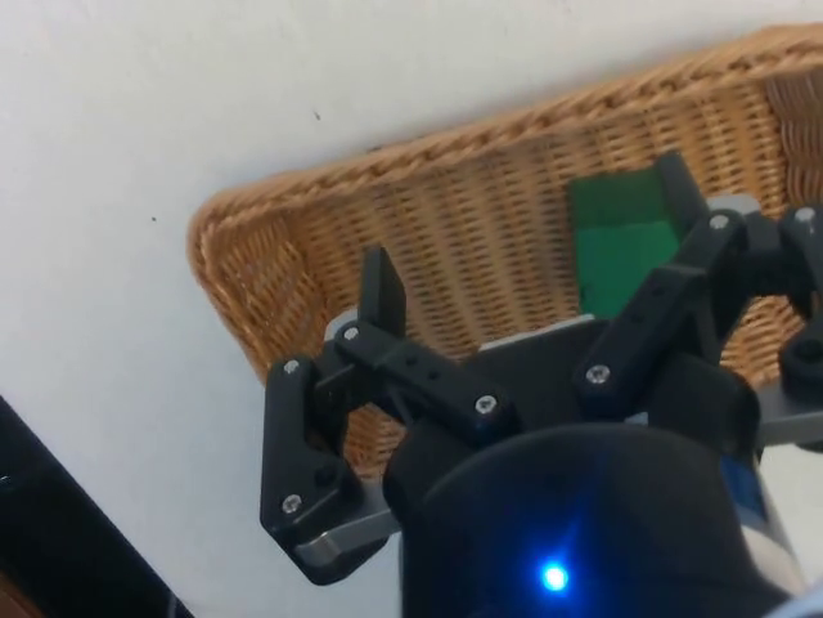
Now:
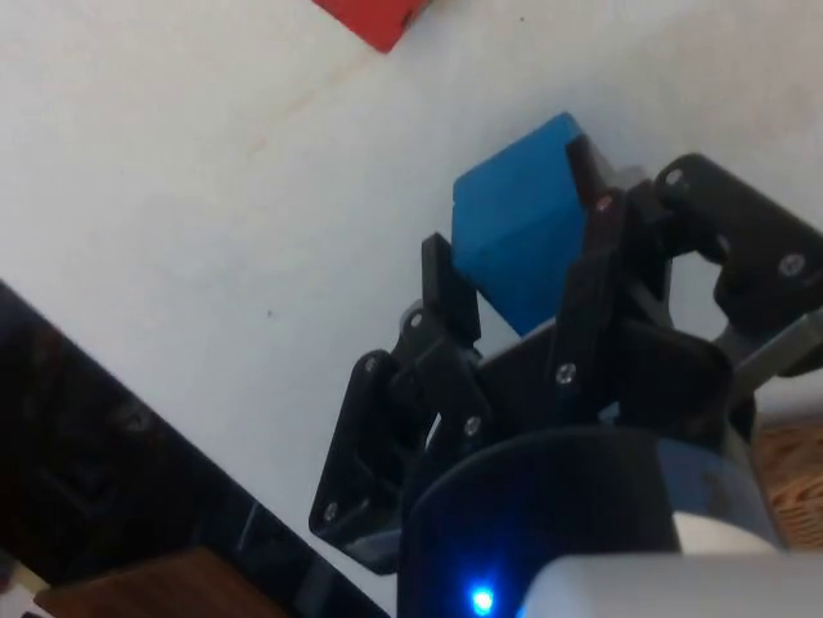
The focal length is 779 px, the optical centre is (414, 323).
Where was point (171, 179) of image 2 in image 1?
out of view
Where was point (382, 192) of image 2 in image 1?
out of view
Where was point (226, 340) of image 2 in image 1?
out of view
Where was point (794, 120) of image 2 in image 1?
out of view
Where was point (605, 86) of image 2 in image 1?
out of view
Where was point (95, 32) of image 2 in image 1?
out of view
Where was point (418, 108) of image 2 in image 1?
out of view
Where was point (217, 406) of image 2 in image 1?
out of view
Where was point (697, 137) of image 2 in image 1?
out of view
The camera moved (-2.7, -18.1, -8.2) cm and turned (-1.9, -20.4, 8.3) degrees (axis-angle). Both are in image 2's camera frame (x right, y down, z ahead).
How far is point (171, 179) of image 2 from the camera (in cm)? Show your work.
In image 1: out of view, so can't triangulate
Depth ≈ 42.8 cm
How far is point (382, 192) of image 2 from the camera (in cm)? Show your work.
In image 1: out of view, so can't triangulate
Depth ≈ 39.1 cm
